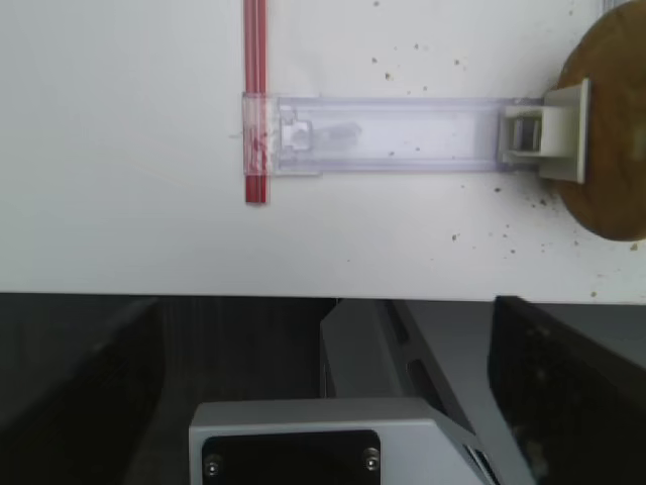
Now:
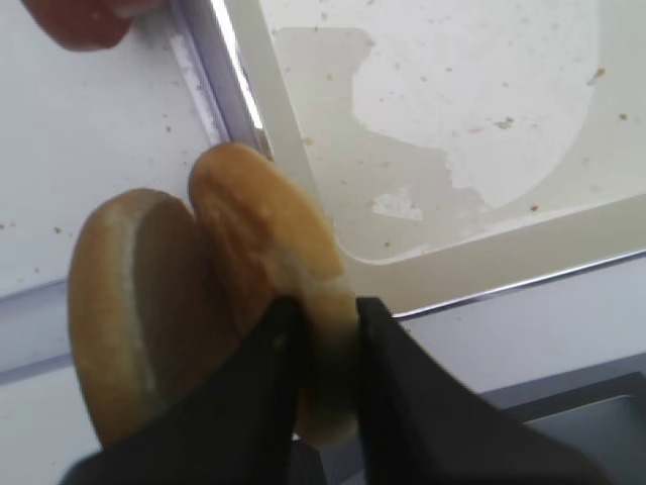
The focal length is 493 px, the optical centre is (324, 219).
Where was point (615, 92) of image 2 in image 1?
out of view
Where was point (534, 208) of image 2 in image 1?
out of view
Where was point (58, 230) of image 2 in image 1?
[457, 62]
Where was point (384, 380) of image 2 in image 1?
on the gripper
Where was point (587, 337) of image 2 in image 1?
out of view
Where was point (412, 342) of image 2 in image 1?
on the gripper
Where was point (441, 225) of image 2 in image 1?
out of view
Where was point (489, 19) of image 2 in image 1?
out of view
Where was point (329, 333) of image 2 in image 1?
out of view
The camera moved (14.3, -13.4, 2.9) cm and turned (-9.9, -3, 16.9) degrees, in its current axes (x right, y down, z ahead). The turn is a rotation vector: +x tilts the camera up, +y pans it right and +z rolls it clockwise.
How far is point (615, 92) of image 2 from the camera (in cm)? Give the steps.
Match in image 1: out of view, so can't triangulate
Estimated depth ≈ 17.0 cm
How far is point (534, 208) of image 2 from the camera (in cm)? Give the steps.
Match in image 1: out of view, so can't triangulate
Estimated depth ≈ 18.3 cm
